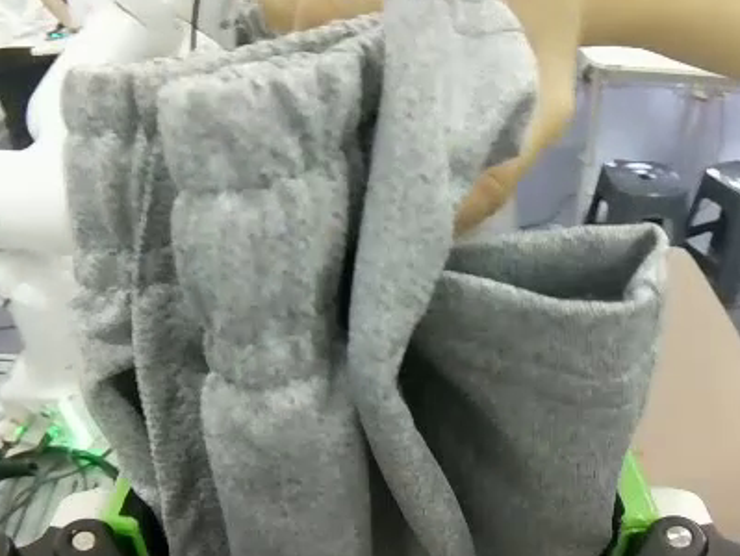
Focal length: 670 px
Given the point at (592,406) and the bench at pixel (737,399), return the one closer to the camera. the point at (592,406)
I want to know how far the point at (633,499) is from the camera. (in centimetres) 10cm
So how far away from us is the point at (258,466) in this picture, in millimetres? 85mm
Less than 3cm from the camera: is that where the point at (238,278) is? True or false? false
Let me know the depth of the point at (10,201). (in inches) 24in
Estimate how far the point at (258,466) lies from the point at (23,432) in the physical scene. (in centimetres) 82cm
